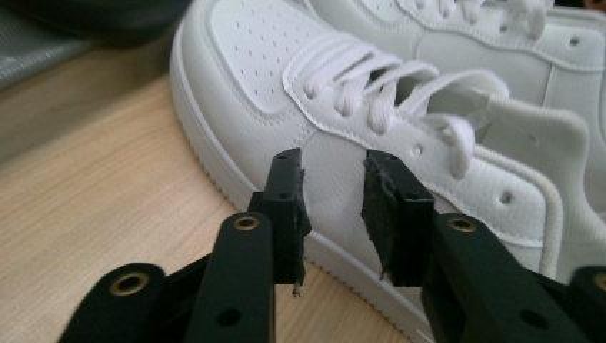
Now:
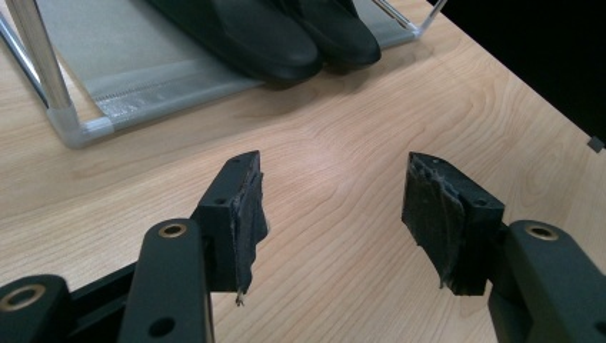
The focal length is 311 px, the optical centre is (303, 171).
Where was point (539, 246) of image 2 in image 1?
on the gripper
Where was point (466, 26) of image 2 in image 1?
out of view
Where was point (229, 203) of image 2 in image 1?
on the gripper
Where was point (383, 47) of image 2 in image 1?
out of view
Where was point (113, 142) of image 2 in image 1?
out of view
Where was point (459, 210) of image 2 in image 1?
on the gripper
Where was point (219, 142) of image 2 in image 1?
[19, 161]
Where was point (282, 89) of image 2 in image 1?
[136, 46]
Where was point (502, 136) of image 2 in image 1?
hidden
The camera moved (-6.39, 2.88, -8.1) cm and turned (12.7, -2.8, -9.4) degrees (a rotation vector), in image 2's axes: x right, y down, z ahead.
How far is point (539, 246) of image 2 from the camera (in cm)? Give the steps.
In image 1: it moves with the camera, so can't triangulate
Depth by eye: about 6.3 cm
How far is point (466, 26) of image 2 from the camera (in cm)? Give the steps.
In image 1: out of view, so can't triangulate
Depth by eye: about 63.0 cm
